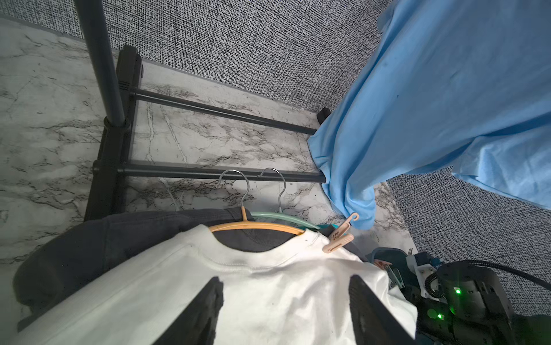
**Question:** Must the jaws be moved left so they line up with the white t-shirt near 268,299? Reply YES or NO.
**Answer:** YES

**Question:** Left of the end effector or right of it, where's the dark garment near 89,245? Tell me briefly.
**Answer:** Left!

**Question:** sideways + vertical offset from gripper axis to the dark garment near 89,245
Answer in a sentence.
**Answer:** Move 0.169 m left and 0.039 m down.

